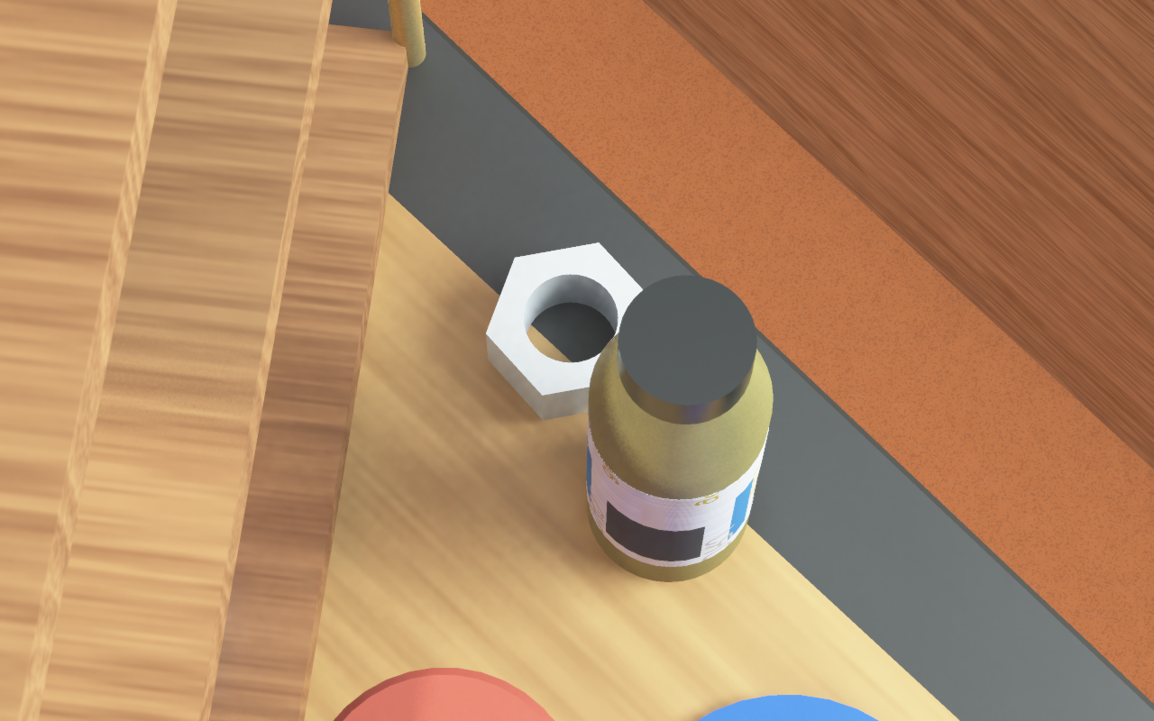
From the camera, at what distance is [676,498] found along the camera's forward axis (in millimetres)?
618

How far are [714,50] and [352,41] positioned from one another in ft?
2.950

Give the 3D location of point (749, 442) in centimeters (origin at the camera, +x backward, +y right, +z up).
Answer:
(-60.6, 3.9, -1.8)

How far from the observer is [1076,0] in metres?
1.226

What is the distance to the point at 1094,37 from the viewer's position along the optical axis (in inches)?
48.71

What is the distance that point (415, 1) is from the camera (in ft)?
2.306

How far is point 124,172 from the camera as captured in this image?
0.391 meters

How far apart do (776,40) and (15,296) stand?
46.02 inches

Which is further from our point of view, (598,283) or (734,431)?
(598,283)

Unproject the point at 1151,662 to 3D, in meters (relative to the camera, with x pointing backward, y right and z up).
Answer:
(-1.502, 0.322, -0.169)

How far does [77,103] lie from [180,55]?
6.61 inches

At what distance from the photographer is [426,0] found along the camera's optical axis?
164.1 centimetres

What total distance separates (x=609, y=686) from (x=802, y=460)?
79mm

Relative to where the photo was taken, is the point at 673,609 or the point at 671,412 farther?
the point at 673,609

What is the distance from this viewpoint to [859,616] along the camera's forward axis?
0.685 meters

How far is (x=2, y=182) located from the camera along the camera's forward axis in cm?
39.1

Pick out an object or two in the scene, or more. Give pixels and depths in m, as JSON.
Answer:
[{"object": "bottle", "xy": [676, 430], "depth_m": 0.591}]
